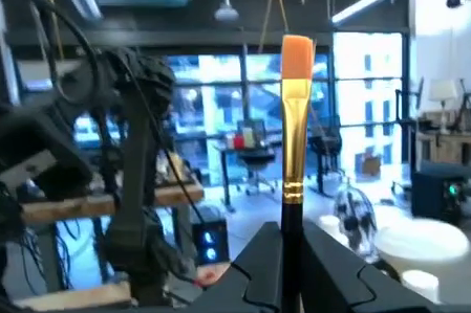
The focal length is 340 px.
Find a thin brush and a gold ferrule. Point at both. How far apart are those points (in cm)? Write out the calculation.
Thin brush: pixel (297, 46), depth ≈ 9.4 cm
Gold ferrule: pixel (297, 88), depth ≈ 9.4 cm
Gap across the image ≈ 1.2 cm
Depth gap = 9.4 - 9.4 = 0.0 cm
Total distance = √(gap across the image² + depth gap²) = √(1.2² + 0.0²) = 1.2 cm
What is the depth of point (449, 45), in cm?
471.6
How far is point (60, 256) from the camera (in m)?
1.455
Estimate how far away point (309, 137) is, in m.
4.542
